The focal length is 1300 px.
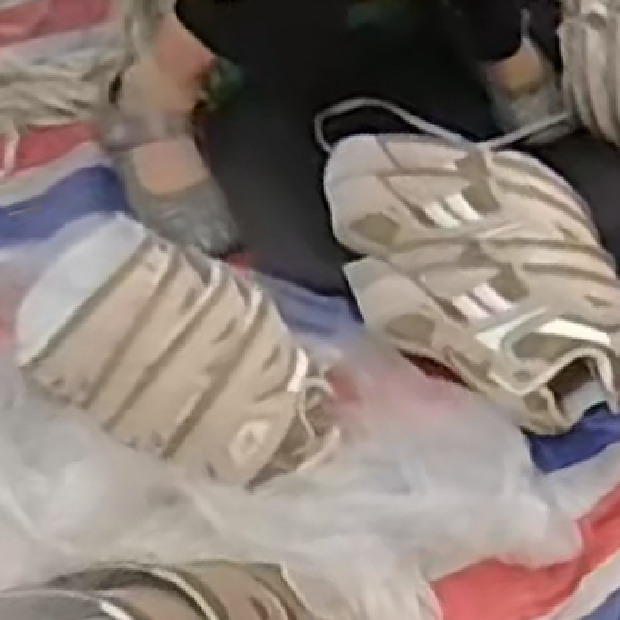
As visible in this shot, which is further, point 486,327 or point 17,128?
point 17,128

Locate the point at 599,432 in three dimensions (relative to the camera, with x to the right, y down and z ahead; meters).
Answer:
(0.236, 0.099, 1.048)

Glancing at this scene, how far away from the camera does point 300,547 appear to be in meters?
0.922

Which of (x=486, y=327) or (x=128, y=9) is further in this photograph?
(x=128, y=9)

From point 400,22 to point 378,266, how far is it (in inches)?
13.25

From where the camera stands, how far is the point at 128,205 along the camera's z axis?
49.62 inches

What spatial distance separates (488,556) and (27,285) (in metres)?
0.482

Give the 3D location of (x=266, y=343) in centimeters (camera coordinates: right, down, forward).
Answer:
(-3.1, 2.5, 96.6)

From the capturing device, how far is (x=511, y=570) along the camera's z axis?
0.956 meters

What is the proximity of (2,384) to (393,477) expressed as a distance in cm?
32.6

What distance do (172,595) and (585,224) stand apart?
46.8cm

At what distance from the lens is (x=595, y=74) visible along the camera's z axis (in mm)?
1247

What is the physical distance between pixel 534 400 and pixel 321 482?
7.33 inches

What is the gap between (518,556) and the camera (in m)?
0.930

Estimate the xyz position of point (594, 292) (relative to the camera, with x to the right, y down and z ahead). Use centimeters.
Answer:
(21.5, -1.4, 98.1)

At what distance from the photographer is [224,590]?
30.93 inches

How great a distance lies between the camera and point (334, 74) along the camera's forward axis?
1.351 metres

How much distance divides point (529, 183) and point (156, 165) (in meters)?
0.372

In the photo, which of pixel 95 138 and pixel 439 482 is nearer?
pixel 439 482

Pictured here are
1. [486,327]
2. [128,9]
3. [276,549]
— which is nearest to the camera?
[276,549]

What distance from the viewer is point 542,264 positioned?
989mm

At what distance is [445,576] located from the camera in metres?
0.951

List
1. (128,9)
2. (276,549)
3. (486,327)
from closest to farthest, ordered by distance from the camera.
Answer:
(276,549)
(486,327)
(128,9)
